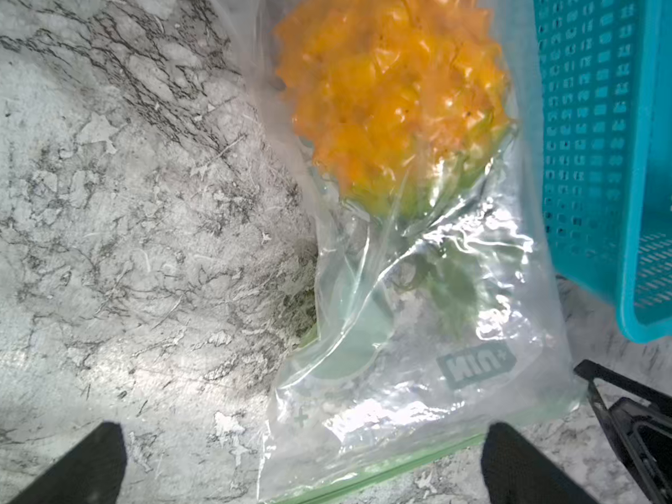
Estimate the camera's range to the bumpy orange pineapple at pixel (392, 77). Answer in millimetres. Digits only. 163
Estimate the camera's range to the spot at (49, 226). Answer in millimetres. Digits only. 195
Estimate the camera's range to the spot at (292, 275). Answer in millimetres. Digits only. 269
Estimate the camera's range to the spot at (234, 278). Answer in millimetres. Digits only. 250
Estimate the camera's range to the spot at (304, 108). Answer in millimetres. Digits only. 180
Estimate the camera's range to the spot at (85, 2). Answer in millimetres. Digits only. 180
